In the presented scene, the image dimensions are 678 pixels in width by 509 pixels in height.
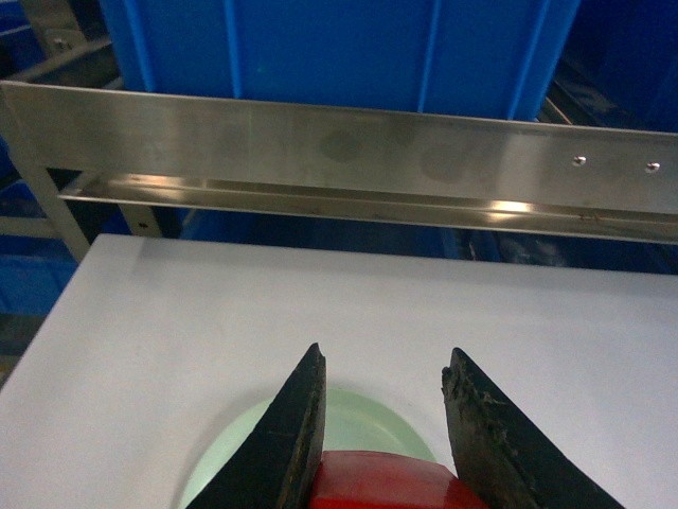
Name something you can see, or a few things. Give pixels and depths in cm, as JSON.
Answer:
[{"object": "red block", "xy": [386, 484], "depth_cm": 7.6}, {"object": "steel shelf rail", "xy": [339, 159], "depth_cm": 33.0}]

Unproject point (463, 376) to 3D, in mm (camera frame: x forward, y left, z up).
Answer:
(84, -24, -23)

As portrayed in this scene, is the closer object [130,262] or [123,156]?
[123,156]

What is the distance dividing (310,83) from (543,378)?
315mm

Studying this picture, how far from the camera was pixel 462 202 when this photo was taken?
365 mm

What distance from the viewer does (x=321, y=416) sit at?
9.0 cm

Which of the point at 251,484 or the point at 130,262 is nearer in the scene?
the point at 251,484

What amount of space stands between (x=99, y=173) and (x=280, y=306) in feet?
0.656

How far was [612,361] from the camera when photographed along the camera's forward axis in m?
0.391

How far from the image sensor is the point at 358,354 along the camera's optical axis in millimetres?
377

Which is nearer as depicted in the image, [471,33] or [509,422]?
[509,422]

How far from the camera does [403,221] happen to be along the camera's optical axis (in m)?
0.369

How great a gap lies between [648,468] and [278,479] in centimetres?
38.7

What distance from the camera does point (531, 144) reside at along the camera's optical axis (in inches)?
12.43

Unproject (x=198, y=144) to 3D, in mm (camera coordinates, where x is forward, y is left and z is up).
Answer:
(328, 113, 92)

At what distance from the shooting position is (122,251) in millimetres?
447

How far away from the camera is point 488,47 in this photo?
279 mm

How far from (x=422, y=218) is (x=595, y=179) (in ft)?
0.467
